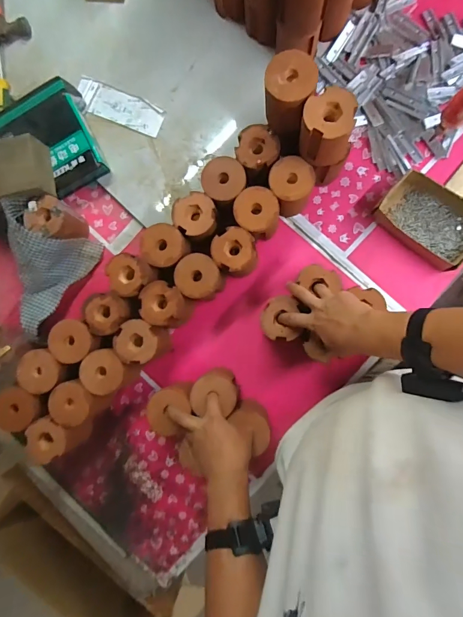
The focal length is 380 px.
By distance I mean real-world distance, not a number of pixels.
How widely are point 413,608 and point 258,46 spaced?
0.864 metres

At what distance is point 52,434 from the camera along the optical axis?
656 mm

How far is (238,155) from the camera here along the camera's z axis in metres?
0.658

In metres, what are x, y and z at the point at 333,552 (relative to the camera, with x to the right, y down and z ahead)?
(0.081, 0.194, 0.299)

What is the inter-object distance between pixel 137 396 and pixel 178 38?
711 millimetres

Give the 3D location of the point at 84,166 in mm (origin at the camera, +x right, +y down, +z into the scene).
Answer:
(-280, -271, 716)

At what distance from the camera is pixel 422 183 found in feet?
2.269

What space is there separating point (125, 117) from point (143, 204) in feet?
0.577

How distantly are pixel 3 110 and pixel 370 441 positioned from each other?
87.2 centimetres

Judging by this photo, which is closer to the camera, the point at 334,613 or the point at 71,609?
the point at 334,613

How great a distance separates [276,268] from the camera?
721mm

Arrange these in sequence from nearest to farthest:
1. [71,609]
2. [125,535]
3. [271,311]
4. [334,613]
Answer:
[334,613]
[271,311]
[125,535]
[71,609]

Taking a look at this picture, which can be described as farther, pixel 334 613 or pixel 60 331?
pixel 60 331

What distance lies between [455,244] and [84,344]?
686 millimetres

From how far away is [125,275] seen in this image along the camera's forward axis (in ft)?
2.190

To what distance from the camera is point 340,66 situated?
2.343ft

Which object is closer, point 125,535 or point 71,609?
point 125,535

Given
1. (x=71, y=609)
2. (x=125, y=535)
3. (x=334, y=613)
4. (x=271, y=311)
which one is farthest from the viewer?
(x=71, y=609)

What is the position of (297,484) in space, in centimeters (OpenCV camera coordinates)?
(7.3, 19.5, 41.6)

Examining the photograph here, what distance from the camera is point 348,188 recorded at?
2.370 ft

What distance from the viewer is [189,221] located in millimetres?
666

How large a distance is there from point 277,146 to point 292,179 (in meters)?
0.064

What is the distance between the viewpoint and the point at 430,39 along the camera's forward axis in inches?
27.35
